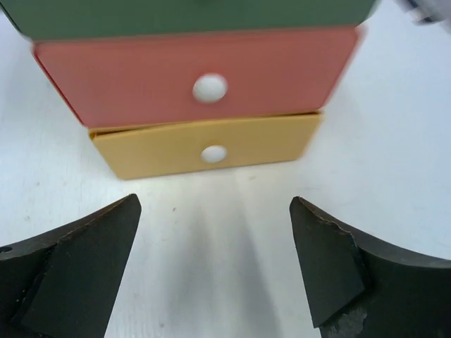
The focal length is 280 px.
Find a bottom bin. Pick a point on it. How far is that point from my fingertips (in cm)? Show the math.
Where the fingertips would meet: pixel (214, 203), depth ≈ 14.9 cm
Bottom bin: pixel (156, 151), depth ≈ 22.9 cm
Forward = object depth − fingertip depth = 22.9 − 14.9 = 8.0 cm
Right of the fingertips ≈ -5.1 cm
Down from the fingertips ≈ -3.5 cm
Distance = √(forward² + right² + down²) = √(8.0² + (-5.1)² + (-3.5)²) = 10.1 cm
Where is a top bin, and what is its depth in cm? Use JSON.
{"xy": [191, 14], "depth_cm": 13.0}
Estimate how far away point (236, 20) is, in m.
0.14
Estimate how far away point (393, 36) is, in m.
0.40
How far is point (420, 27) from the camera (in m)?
0.42
